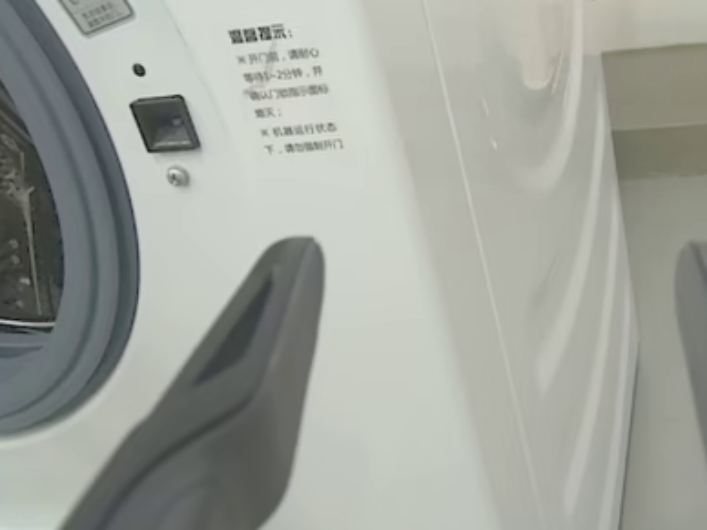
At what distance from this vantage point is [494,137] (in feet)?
1.267

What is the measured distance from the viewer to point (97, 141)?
1.210 ft

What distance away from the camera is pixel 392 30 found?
293mm

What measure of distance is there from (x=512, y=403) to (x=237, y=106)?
0.599ft

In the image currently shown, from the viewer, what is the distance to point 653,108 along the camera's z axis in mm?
1123

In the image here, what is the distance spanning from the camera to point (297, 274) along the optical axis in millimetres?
100

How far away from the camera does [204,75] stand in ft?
1.010

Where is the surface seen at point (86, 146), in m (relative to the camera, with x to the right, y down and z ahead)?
(-0.104, -0.047, 0.366)

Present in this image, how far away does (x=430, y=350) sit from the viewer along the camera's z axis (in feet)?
1.129

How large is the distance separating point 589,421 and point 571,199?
14.5cm

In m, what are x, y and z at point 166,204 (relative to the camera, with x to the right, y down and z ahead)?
(-0.074, -0.025, 0.373)

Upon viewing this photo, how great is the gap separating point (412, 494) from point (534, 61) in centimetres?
23.2

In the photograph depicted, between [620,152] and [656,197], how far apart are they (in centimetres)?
7.9

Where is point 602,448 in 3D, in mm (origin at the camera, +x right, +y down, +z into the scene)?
(168, 125, 611)

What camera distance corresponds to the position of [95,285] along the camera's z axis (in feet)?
1.339

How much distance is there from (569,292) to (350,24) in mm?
301

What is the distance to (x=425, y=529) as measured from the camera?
40.6 centimetres
